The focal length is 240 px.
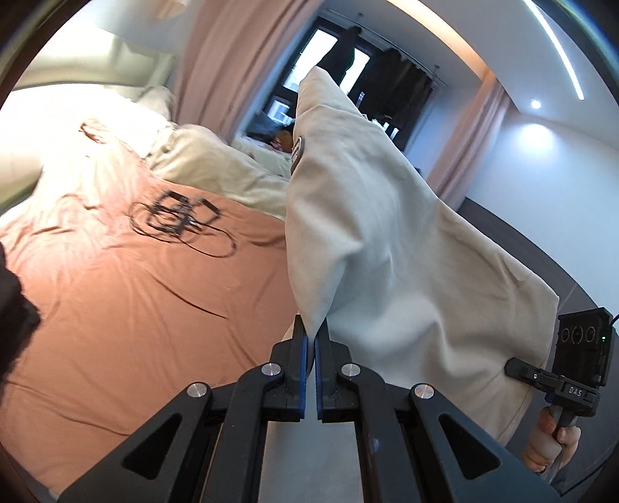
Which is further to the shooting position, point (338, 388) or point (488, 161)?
point (488, 161)

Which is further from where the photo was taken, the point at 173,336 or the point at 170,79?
the point at 170,79

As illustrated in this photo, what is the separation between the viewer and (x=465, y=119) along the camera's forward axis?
1460mm

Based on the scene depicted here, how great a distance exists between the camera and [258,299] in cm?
63.6

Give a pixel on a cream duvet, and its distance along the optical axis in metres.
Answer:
(217, 170), 0.955 metres

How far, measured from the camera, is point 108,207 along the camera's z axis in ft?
1.667

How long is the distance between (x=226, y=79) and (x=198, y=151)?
70.2 centimetres

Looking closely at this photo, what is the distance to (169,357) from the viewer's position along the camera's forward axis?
0.358 meters

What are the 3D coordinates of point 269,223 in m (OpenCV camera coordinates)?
(-0.148, -0.143, 0.893)

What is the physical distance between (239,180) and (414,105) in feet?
5.887

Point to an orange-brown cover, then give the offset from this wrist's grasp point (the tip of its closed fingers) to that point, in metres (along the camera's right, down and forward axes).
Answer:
(127, 310), offset (-0.366, 0.066, 0.244)

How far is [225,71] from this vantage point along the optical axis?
1075 mm

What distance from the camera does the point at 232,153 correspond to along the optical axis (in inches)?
40.19

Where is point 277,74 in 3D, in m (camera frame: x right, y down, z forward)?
(-0.310, -1.934, 1.887)

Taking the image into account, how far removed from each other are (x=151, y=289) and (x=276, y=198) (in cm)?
77.8

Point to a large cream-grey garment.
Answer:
(387, 240)

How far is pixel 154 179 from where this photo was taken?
69.8 cm

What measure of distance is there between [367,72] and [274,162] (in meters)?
1.353

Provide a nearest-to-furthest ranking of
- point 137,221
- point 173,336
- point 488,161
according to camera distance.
point 173,336
point 137,221
point 488,161

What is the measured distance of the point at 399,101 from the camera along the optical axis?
1639 mm
